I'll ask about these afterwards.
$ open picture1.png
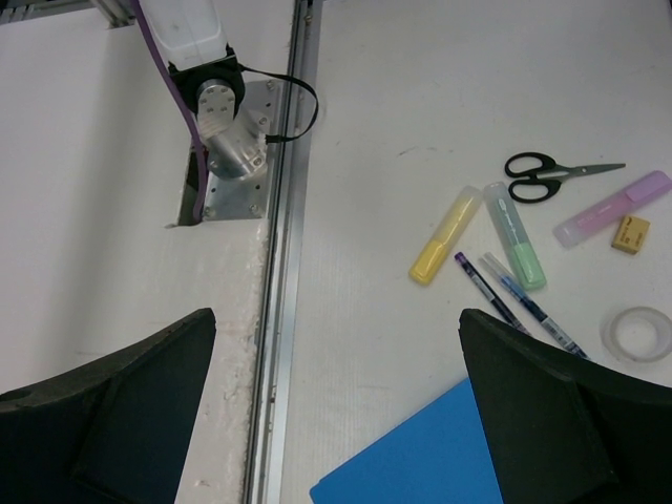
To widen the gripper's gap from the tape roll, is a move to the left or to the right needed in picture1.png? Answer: left
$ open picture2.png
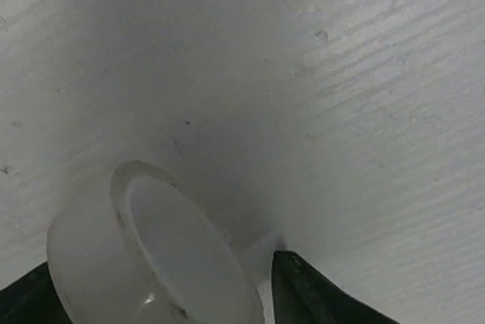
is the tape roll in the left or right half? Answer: left
